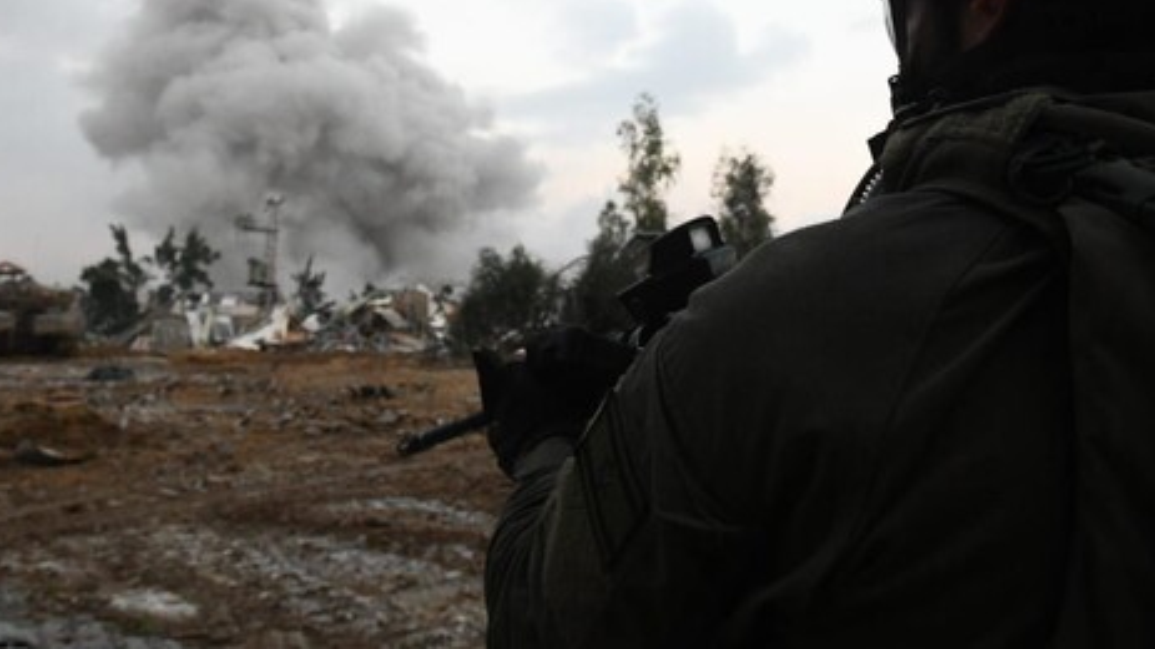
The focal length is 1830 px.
Work out how far the rifle is from the camera's viewpoint. In m, please.
=> 1.39
